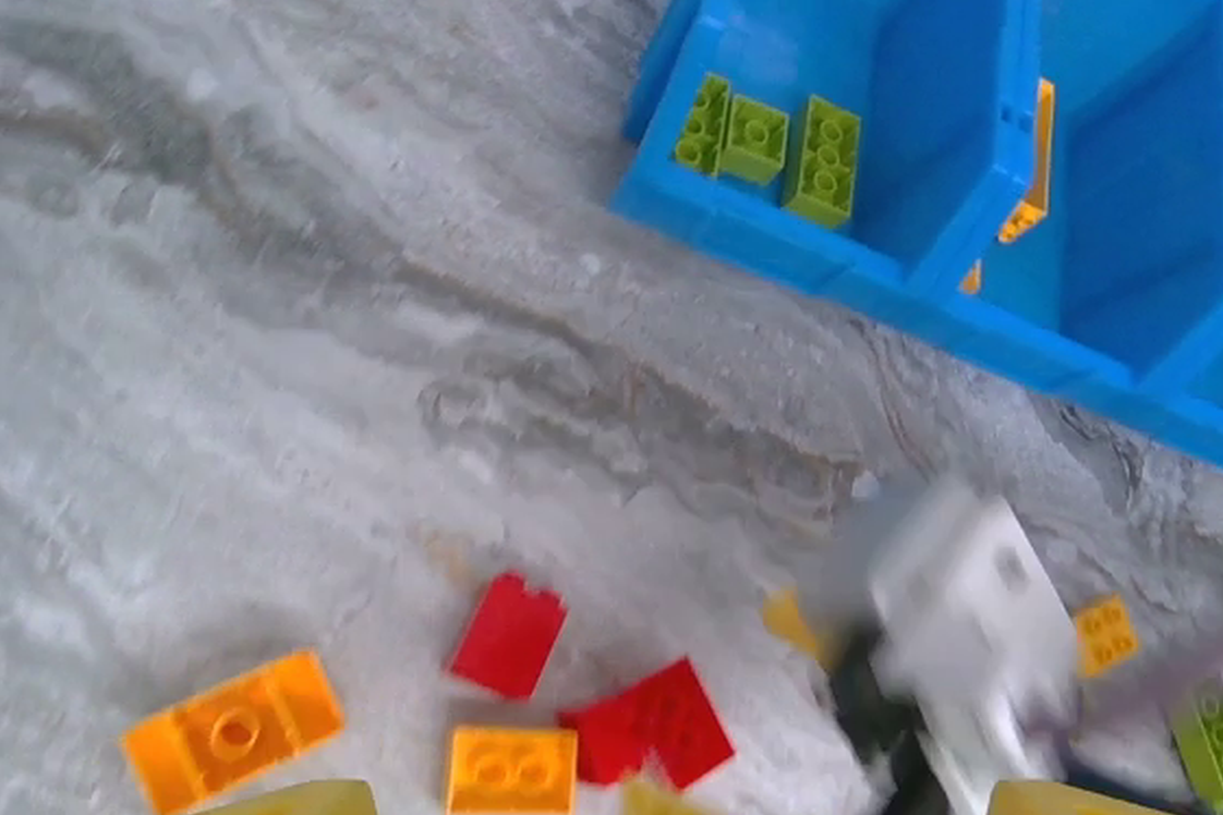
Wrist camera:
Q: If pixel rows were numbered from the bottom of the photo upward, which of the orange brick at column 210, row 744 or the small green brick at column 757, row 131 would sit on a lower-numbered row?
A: the orange brick
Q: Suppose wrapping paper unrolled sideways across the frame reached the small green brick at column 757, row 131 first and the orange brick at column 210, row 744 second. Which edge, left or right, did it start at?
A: right
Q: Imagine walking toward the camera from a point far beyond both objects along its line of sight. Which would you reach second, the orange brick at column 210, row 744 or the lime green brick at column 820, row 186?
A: the orange brick
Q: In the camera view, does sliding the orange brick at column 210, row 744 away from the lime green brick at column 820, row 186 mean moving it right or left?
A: left
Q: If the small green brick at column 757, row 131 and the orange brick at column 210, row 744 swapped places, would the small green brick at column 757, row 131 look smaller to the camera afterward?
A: no
